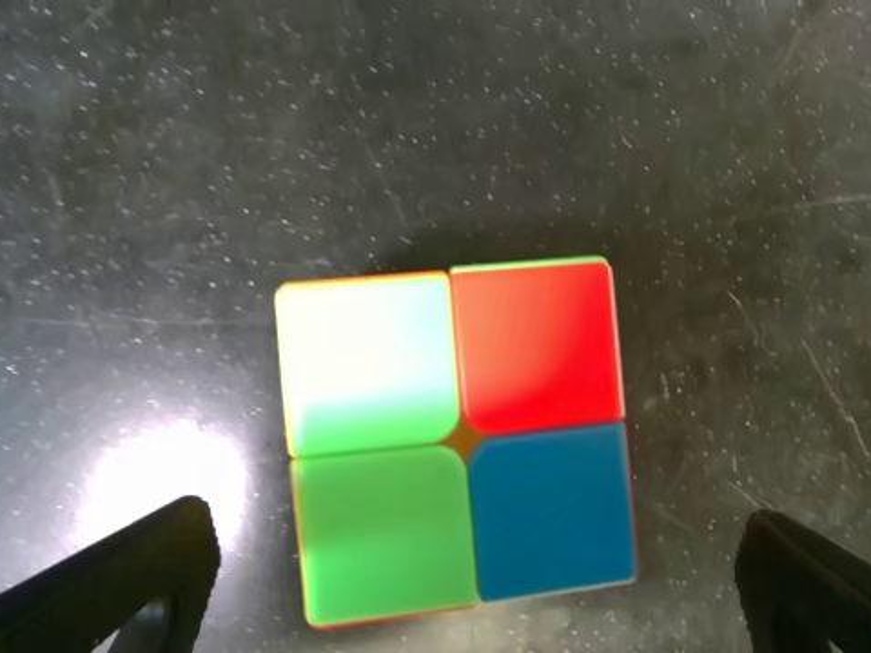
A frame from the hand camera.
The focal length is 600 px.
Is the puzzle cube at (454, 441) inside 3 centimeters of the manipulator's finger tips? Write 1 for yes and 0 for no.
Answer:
1
